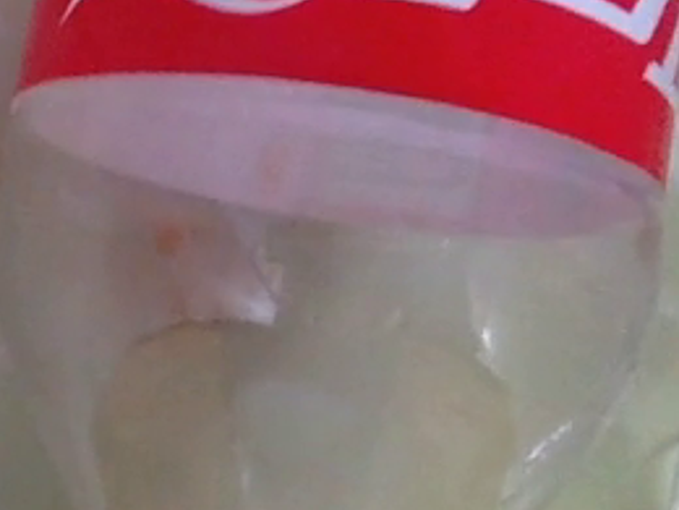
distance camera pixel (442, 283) ~8.3 cm.
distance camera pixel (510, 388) ~8.6 cm.
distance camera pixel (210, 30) ~8.3 cm.
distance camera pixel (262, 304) ~8.1 cm.
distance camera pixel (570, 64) ~8.7 cm.
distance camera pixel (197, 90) ~8.3 cm.
